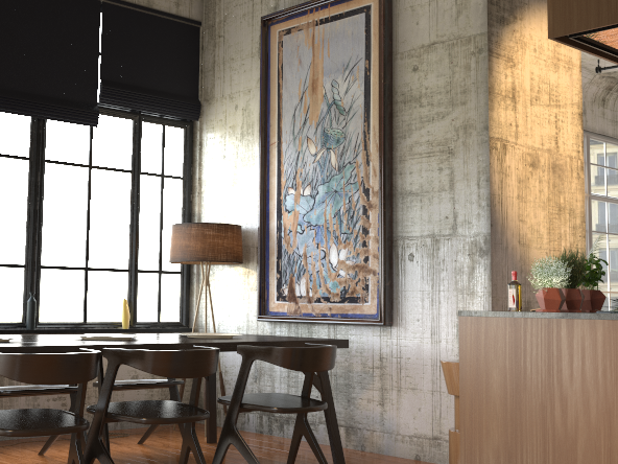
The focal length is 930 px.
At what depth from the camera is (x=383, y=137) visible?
26.8ft

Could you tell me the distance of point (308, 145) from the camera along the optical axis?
8914 millimetres

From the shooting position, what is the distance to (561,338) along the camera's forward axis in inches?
162

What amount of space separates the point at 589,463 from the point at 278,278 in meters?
5.34

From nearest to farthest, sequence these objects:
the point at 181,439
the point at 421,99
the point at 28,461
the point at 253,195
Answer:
the point at 28,461 < the point at 421,99 < the point at 181,439 < the point at 253,195

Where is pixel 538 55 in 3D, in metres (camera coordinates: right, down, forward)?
(1.99, -1.54, 8.17)

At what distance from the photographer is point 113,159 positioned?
946 cm

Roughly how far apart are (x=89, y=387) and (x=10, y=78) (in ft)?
10.1

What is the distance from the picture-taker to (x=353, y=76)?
8559 millimetres

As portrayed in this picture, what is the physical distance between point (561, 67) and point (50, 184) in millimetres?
4923

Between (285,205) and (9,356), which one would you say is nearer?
(9,356)

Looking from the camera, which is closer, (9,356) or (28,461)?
(9,356)

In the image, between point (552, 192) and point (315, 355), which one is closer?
point (315, 355)

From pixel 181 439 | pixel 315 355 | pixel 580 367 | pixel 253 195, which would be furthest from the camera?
pixel 253 195

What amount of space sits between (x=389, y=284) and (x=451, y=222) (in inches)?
31.5

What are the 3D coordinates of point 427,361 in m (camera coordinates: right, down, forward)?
(0.98, 1.07, 7.86)

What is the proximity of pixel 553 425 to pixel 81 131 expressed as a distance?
6.36 m

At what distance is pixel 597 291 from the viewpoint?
4.99 metres

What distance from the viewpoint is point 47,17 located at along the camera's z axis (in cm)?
888

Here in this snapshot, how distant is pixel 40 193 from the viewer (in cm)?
880

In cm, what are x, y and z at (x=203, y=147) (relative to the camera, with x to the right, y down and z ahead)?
(-117, -93, 1016)

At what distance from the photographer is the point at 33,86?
8740 millimetres

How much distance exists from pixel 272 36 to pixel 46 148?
2.55 m
